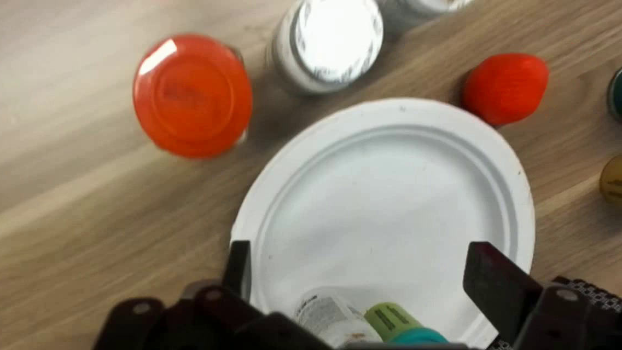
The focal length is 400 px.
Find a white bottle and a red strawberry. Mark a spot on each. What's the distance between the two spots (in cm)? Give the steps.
White bottle: at (327, 315), depth ≈ 25.5 cm
Red strawberry: at (507, 81), depth ≈ 23.7 cm
Difference in the image plane ≈ 17.8 cm
Depth difference = 25.5 - 23.7 = 1.8 cm
Total distance = √(difference in the image plane² + depth difference²) = √(17.8² + 1.8²) = 17.9 cm
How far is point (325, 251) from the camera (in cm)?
28.4
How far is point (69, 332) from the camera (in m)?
0.271
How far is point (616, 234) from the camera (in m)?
0.320
